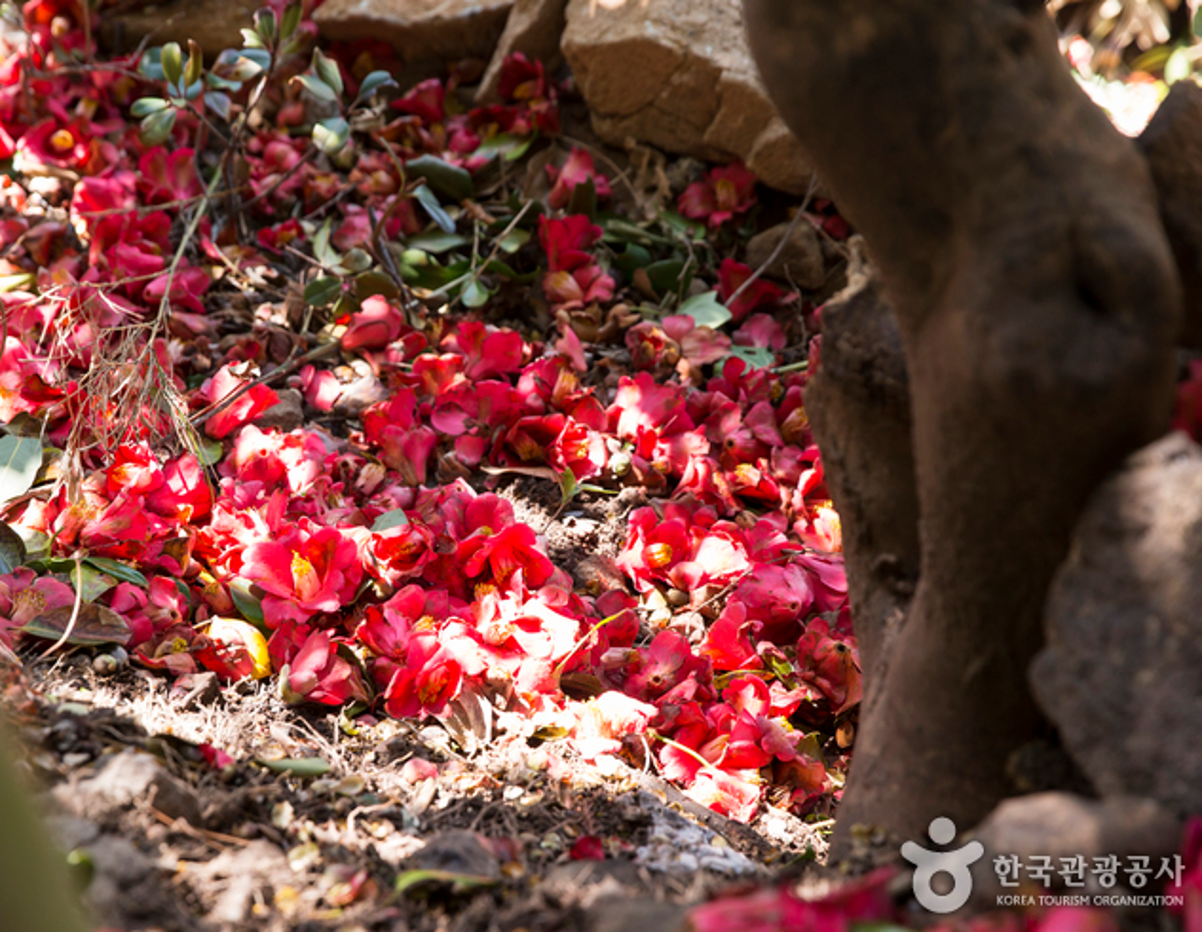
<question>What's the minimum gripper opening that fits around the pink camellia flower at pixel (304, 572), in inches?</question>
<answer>2.5</answer>
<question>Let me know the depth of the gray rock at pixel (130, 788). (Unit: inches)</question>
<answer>22.2</answer>
